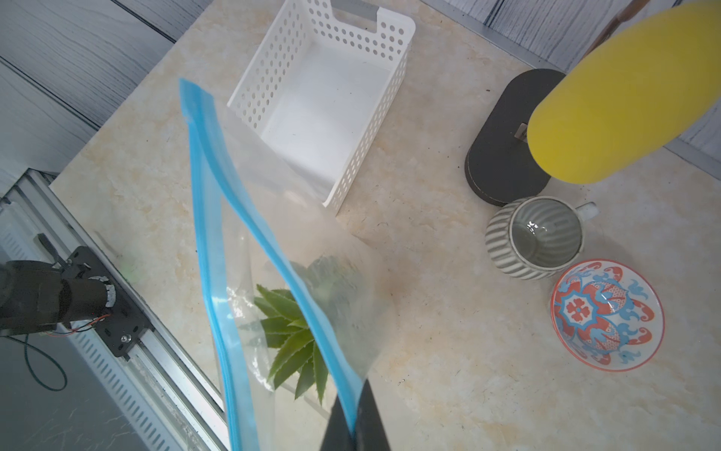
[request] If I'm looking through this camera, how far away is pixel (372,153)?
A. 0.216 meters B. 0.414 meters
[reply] B
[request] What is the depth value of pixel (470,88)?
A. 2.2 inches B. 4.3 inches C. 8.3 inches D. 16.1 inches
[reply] D
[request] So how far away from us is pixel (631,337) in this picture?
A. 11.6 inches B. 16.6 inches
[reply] A
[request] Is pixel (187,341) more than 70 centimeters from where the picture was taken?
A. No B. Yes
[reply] A
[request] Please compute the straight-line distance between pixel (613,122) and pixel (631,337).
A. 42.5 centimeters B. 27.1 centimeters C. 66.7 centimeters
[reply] B
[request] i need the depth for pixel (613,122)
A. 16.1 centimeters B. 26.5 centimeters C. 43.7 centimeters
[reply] A
